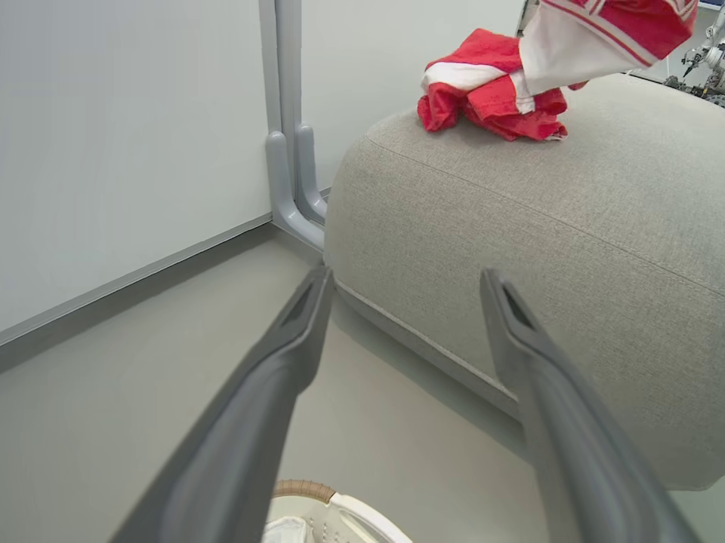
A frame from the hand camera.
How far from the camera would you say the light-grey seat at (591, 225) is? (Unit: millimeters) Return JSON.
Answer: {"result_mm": 327}
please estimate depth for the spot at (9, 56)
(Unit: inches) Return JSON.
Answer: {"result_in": 14.5}
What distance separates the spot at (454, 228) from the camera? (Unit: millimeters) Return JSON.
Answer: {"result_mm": 386}
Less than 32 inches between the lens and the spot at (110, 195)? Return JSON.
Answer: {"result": true}
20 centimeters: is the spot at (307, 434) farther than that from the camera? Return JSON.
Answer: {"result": true}
